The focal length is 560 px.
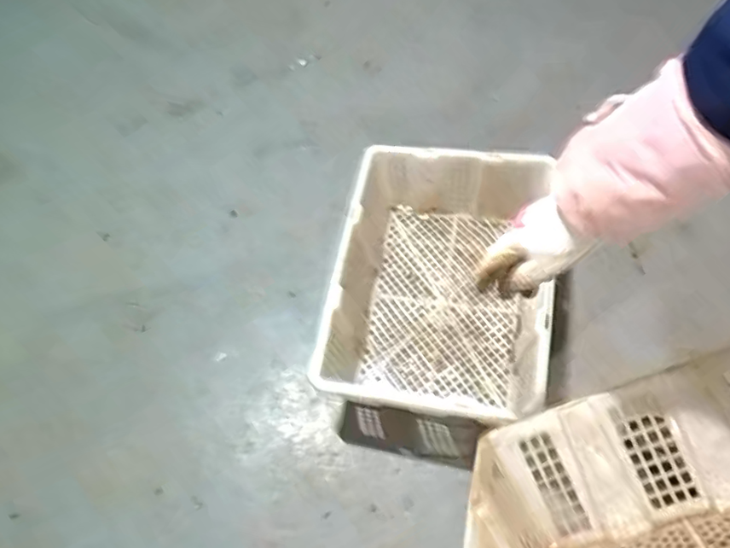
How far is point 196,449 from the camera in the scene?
1010mm

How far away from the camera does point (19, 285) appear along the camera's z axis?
1226 mm

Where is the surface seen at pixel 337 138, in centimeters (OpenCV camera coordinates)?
(-7.1, -34.7, 143.7)

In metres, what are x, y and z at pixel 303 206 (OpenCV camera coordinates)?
(-0.141, -0.153, 1.280)

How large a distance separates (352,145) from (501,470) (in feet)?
3.111

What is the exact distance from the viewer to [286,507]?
0.959m

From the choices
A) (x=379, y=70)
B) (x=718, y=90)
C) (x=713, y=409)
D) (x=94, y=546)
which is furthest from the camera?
(x=379, y=70)

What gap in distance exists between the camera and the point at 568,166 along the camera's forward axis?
0.479m

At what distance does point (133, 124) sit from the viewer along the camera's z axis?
4.548 ft

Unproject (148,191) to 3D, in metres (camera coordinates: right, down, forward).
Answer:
(-0.500, -0.190, 1.294)

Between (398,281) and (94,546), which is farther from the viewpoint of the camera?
(398,281)

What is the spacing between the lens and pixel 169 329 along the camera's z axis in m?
1.125

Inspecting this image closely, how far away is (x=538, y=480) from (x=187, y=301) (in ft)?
2.556

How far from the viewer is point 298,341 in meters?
1.109

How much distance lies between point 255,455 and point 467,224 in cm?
61.3

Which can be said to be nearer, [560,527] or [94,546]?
[560,527]

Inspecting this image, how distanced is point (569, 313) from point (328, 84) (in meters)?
0.876

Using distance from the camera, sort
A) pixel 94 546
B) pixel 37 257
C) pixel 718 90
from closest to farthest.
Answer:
pixel 718 90 → pixel 94 546 → pixel 37 257

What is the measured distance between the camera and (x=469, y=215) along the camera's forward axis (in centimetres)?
116.8

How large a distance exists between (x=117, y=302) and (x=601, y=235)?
99.5 cm

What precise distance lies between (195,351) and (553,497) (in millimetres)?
720

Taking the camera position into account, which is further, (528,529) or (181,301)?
(181,301)

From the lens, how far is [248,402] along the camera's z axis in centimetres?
105.6
